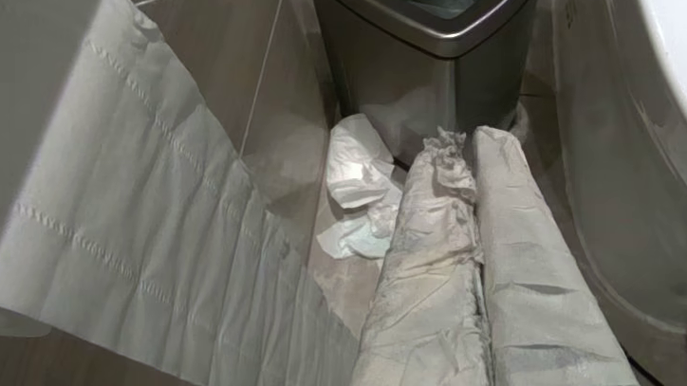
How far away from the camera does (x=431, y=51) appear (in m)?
0.581

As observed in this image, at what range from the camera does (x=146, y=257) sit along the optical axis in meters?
0.215

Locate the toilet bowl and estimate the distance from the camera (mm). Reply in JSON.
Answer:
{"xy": [652, 87], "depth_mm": 399}

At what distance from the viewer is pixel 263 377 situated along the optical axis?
336mm

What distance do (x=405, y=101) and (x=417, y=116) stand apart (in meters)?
0.022

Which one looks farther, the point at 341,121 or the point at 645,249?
the point at 341,121

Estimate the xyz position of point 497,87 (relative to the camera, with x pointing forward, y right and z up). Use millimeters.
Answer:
(688, 177, 120)

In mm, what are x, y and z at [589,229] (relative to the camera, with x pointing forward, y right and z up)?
(725, 301, -45)

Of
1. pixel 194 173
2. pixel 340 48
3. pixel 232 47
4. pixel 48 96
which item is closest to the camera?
pixel 48 96

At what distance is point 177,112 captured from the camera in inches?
9.14

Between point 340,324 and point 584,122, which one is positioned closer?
point 340,324

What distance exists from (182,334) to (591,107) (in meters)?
0.604

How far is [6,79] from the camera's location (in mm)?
171

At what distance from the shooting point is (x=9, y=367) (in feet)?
0.952

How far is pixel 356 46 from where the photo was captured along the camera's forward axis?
2.223 feet

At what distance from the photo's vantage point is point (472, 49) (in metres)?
0.577

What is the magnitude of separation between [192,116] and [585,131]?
60.5 centimetres

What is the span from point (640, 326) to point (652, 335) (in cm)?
1.6
